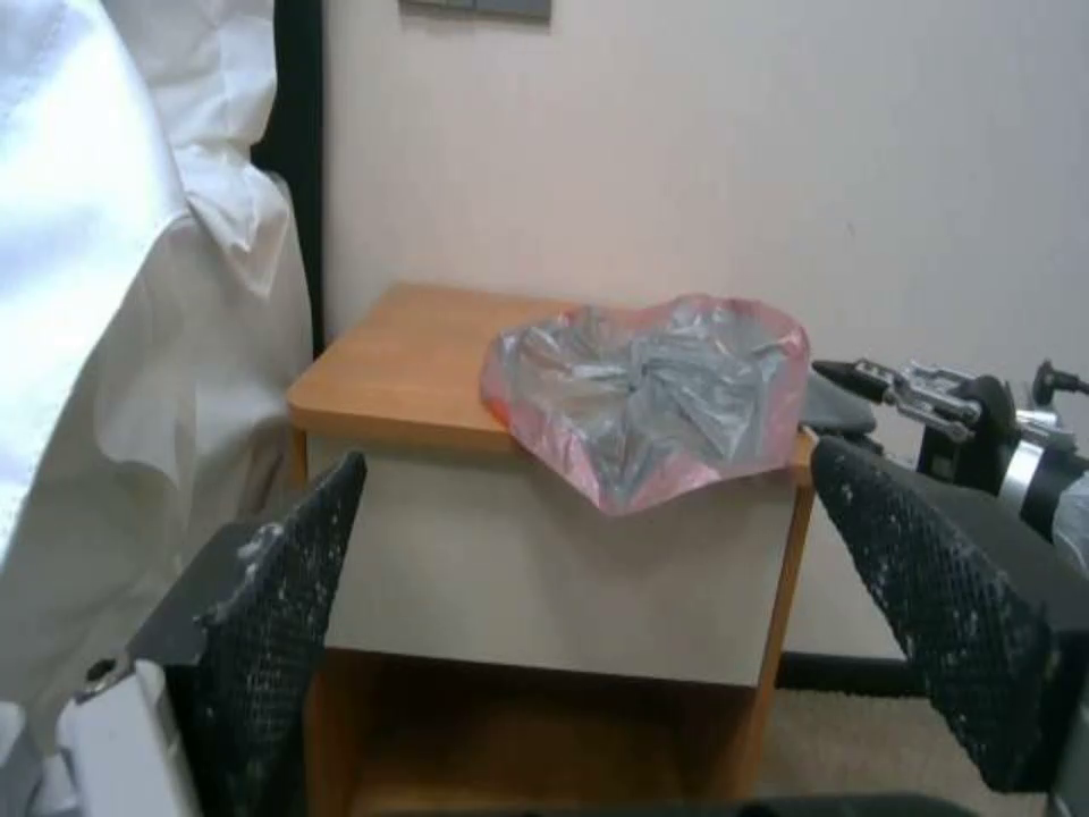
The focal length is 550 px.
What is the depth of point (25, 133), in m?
0.118
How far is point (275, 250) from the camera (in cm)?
48.2
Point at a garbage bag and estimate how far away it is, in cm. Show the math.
Location: (659, 418)
Edge pixels: (515, 437), (807, 350)
Span in the image = sqrt((807 - 515)^2 + (437 - 350)^2) = 305 px
Real span: about 20.9 cm
Depth = focal length * real span / span in the image = 550 * 20.9 / 305 = 37.7 cm
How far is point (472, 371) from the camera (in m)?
0.473
